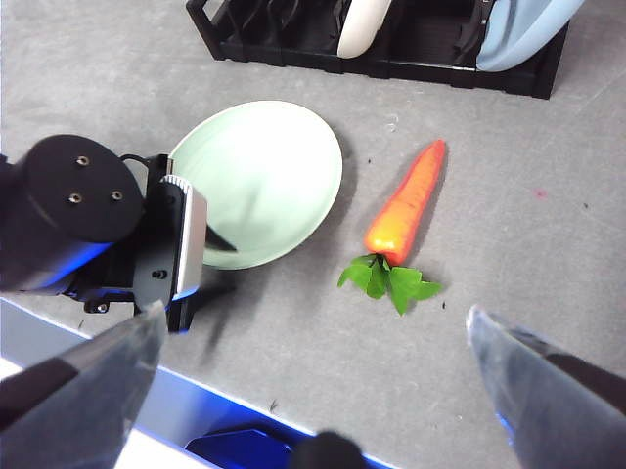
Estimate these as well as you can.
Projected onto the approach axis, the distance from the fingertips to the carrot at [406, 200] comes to 25.1 cm.
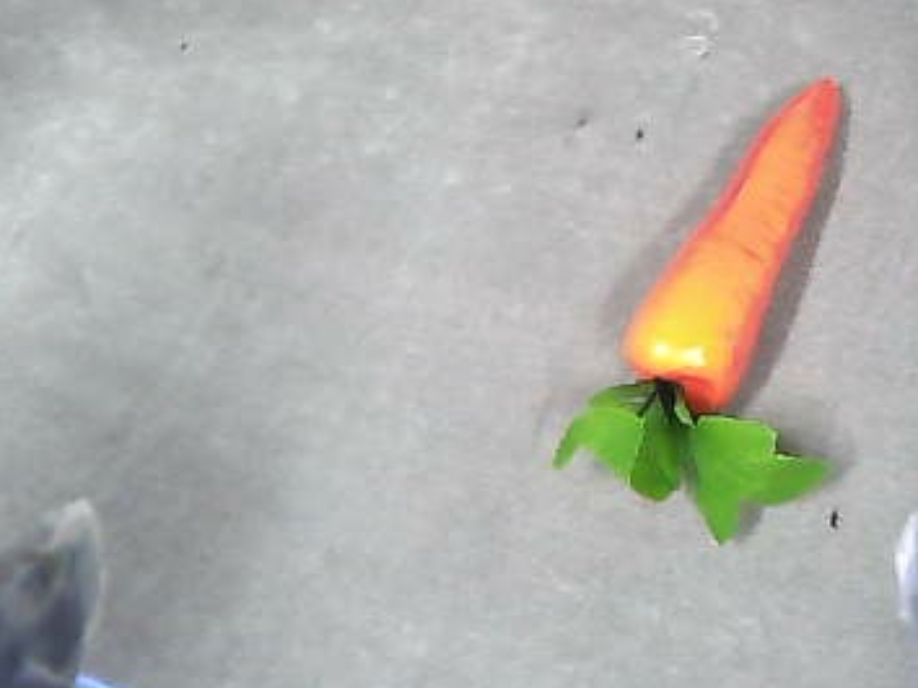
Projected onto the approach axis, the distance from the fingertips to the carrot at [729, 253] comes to 24.7 cm.
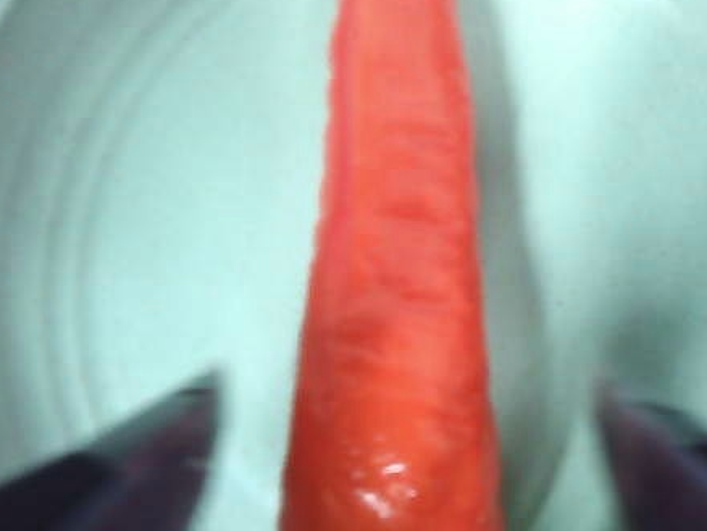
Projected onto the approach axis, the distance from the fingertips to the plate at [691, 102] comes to 2.9 cm.
